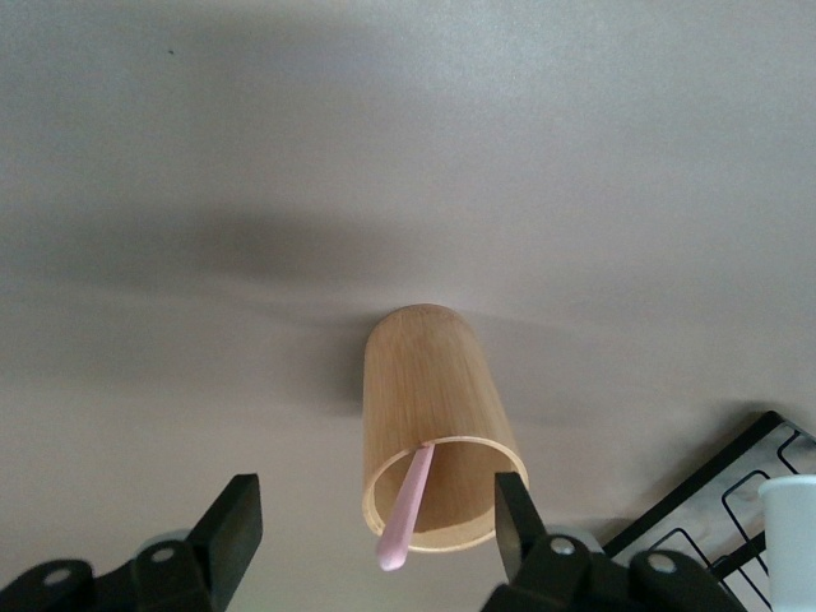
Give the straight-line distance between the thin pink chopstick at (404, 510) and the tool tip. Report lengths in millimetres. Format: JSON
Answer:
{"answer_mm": 13}
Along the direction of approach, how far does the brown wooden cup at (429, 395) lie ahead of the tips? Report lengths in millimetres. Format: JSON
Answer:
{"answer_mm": 82}
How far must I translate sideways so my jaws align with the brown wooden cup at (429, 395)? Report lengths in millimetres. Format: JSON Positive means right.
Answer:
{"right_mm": 21}
